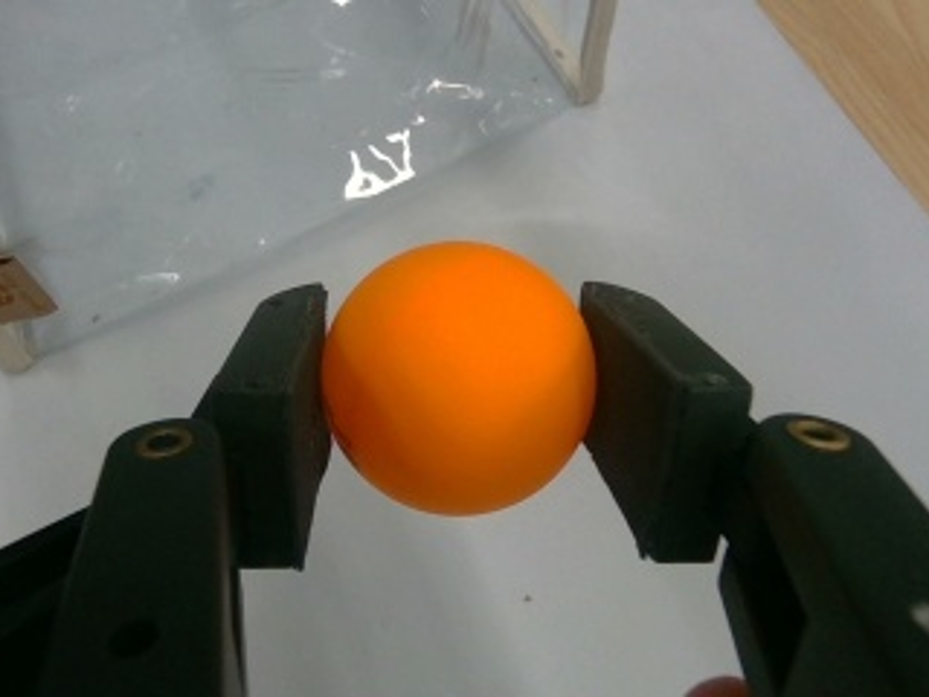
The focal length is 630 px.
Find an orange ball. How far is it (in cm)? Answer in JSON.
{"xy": [457, 349], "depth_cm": 9.0}
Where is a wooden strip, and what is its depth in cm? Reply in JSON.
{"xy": [907, 65], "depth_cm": 28.4}
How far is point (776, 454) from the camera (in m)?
0.07
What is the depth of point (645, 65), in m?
0.26
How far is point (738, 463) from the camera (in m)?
0.08
